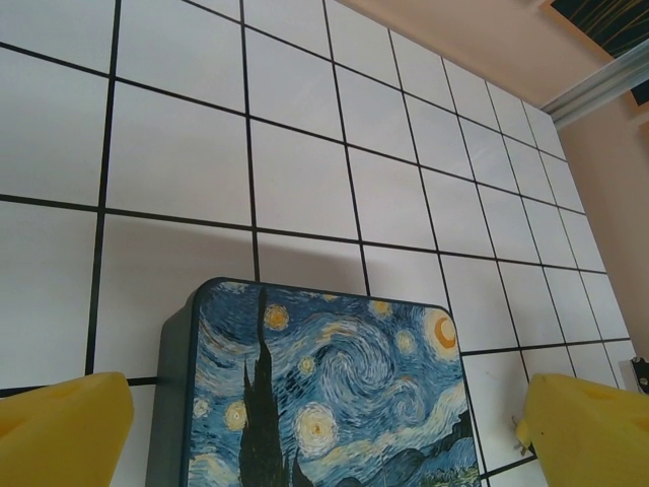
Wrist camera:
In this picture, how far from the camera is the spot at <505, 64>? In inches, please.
25.0 in

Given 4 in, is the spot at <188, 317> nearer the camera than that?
no

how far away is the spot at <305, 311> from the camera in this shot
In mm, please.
204 mm

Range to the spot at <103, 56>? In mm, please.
273 mm

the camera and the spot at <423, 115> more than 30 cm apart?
yes

